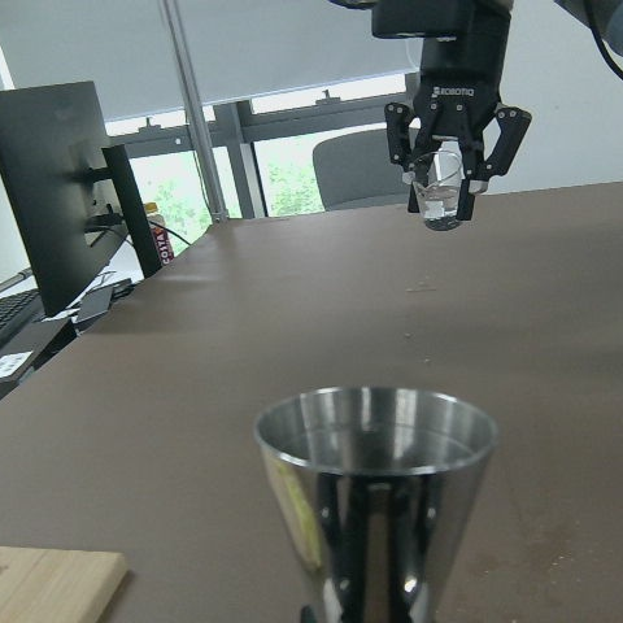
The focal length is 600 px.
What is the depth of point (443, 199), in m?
0.575
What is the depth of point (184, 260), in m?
1.162
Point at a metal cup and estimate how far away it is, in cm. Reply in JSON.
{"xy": [343, 435], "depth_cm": 13.6}
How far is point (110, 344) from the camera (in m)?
0.843
